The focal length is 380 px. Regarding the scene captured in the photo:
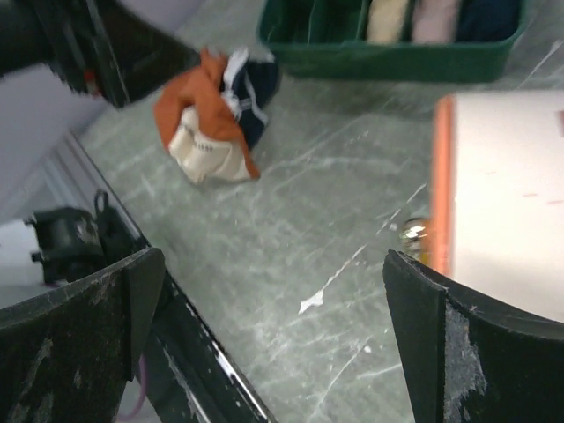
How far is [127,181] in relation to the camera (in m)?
0.622

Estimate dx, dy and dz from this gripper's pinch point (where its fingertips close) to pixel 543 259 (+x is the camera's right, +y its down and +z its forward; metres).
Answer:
(0.122, 0.004, 0.022)

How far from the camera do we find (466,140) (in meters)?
0.202

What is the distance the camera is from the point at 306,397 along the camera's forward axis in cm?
43.4

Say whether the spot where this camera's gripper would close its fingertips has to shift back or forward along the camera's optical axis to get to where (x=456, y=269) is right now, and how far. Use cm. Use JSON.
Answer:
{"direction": "forward", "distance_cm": 3.3}

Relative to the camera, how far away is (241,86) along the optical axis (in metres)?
0.529

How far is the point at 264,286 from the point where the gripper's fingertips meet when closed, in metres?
0.347

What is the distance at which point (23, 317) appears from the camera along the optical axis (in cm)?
8.5

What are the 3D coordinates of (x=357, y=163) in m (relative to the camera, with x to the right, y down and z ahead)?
(0.096, -0.061, 0.486)

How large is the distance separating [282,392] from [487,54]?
43.6 centimetres

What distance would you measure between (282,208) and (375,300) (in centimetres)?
16.7

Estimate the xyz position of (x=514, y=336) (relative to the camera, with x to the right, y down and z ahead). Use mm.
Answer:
(39, 21, 63)

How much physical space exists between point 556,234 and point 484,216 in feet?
0.102

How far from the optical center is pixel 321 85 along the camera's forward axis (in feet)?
1.760

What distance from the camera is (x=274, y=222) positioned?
50.6 cm

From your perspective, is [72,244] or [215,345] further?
[215,345]

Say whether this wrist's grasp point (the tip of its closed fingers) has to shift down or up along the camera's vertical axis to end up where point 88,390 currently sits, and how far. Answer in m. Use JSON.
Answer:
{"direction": "down", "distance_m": 0.027}

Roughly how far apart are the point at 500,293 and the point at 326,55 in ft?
1.234

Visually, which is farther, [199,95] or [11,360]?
[199,95]

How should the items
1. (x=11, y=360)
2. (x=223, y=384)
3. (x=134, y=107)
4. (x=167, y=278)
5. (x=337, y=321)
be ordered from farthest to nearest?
(x=134, y=107), (x=167, y=278), (x=223, y=384), (x=337, y=321), (x=11, y=360)

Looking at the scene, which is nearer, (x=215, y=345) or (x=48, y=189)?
(x=215, y=345)

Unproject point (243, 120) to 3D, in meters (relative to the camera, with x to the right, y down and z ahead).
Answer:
(-0.053, -0.126, 0.527)

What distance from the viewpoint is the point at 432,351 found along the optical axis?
0.099 m

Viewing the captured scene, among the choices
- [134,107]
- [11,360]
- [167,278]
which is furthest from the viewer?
[134,107]

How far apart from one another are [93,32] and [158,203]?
360mm

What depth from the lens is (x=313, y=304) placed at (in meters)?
0.460

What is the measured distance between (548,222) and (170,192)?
504mm
